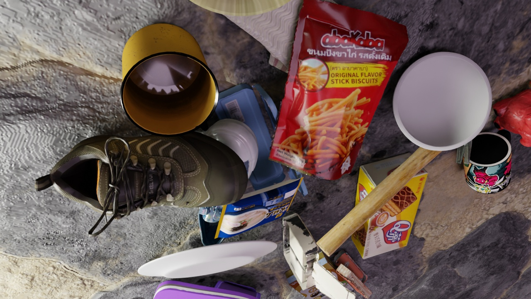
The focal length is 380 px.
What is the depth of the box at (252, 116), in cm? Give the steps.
Edge pixels: (233, 86), (282, 182)
True size across the line of sight ≈ 15.9 cm
Size in the image = √((282 − 233)² + (182 − 86)²) = 108 px
Depth = focal length × true size / size in the image = 380 × 15.9 / 108 = 55.9 cm
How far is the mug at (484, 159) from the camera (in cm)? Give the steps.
Edge pixels: (487, 132), (487, 193)
True size across the line of sight ≈ 12.2 cm
Size in the image = 193 − 132 = 61 px
Depth = focal length × true size / size in the image = 380 × 12.2 / 61 = 76.0 cm
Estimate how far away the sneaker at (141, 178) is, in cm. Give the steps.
Edge pixels: (35, 190), (225, 144)
True size across the line of sight ≈ 22.2 cm
Size in the image = √((225 − 35)² + (190 − 144)²) = 195 px
Depth = focal length × true size / size in the image = 380 × 22.2 / 195 = 43.3 cm
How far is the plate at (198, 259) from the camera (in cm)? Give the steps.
Edge pixels: (137, 271), (276, 248)
True size across the line of sight ≈ 24.7 cm
Size in the image = √((276 − 137)² + (271 − 248)²) = 141 px
Depth = focal length × true size / size in the image = 380 × 24.7 / 141 = 66.6 cm
